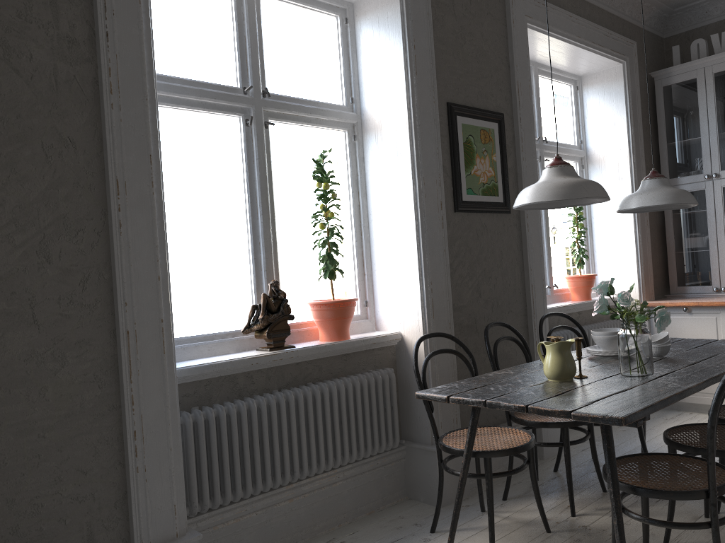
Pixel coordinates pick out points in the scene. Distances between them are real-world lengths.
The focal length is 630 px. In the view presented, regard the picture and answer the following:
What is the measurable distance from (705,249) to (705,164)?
68cm

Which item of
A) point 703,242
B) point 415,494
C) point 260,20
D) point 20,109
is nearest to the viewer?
point 20,109

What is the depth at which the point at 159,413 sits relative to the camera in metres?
2.27

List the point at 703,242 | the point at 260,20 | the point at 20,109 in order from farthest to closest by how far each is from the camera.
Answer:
the point at 703,242 → the point at 260,20 → the point at 20,109

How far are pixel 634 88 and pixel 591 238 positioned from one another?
49.5 inches

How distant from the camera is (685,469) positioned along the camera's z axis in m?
2.29

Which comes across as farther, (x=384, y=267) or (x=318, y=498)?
(x=384, y=267)

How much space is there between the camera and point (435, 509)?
2929 mm

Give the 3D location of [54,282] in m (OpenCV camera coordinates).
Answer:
(-1.11, 0.04, 2.08)

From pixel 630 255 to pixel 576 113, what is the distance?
1271 millimetres

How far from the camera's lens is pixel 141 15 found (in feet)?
7.54

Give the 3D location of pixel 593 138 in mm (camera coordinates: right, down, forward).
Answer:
(1699, -1111, 5221)

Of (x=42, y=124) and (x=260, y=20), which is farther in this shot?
(x=260, y=20)

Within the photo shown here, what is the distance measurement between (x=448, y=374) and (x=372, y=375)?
17.4 inches

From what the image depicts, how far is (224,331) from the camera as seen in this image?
2.94 m

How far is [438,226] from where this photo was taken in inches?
132

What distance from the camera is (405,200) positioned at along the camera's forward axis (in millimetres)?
3326

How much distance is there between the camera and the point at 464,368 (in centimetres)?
350

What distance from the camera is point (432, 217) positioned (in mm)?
3332

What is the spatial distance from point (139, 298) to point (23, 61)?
0.86 meters

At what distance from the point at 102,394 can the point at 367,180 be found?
1.87 meters

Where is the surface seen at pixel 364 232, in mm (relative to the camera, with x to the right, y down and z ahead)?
(-142, -217, 3529)
